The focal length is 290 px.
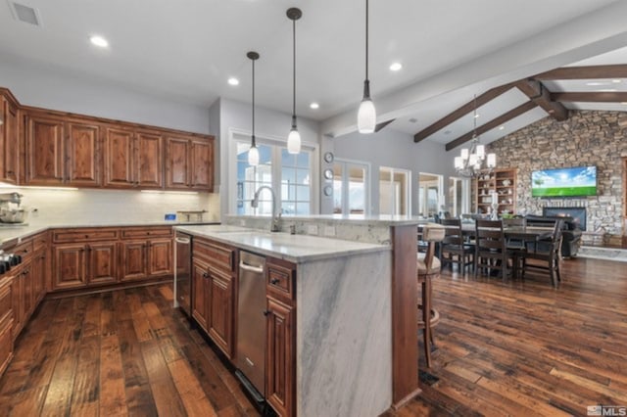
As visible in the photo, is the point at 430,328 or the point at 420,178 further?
the point at 420,178

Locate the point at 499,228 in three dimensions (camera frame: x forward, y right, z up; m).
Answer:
(4.46, 2.84, -0.31)

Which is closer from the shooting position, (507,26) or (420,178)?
(507,26)

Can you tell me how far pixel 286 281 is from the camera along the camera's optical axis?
1472 mm

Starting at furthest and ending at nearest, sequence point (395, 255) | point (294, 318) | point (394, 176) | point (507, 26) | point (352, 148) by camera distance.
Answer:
point (394, 176) → point (352, 148) → point (507, 26) → point (395, 255) → point (294, 318)

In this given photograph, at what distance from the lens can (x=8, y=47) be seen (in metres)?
3.38

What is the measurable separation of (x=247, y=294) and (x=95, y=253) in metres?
3.21

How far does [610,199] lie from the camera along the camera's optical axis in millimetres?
8297

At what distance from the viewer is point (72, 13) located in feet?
9.09

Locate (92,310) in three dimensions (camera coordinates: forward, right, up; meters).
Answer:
(3.27, -2.48, -1.15)

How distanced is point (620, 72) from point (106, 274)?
863cm

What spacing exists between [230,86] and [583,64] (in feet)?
20.0

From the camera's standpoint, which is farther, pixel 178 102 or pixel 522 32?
pixel 178 102

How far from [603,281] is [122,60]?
7.48 meters

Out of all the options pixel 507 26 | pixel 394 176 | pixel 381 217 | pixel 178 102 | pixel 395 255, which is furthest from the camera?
pixel 394 176

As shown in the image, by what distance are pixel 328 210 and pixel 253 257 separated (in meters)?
4.34

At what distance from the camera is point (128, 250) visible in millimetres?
4090

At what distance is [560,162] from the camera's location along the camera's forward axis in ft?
29.8

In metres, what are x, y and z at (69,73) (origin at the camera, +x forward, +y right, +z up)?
(4.00, -3.35, 1.85)

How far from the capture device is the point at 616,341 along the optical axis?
8.23ft

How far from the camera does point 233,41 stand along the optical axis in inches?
129

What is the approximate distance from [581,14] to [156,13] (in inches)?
158

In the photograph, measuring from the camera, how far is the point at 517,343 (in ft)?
8.16
